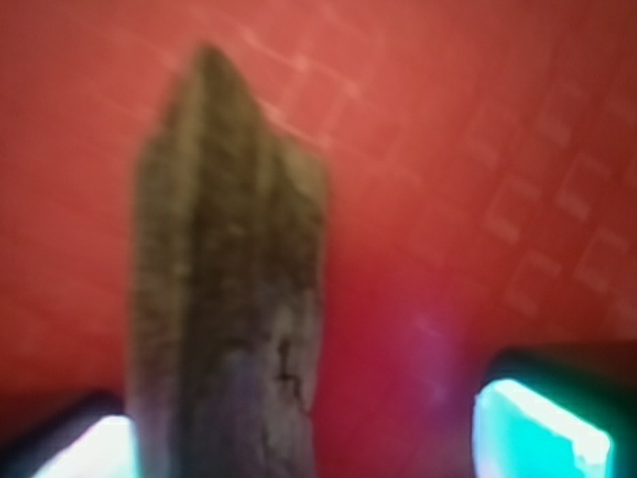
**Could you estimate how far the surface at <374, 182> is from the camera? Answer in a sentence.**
It's about 7.6 centimetres away.

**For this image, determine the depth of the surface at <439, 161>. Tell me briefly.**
Roughly 7.6 centimetres from the viewpoint.

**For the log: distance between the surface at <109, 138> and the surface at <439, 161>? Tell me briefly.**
About 5.5 centimetres.

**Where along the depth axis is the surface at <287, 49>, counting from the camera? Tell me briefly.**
7.4 centimetres.

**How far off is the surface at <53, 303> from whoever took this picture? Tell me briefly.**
Looks like 7.3 centimetres.

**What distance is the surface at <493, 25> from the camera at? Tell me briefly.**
Depth: 7.6 centimetres.

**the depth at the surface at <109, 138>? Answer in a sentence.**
It's roughly 7.2 centimetres from the lens.

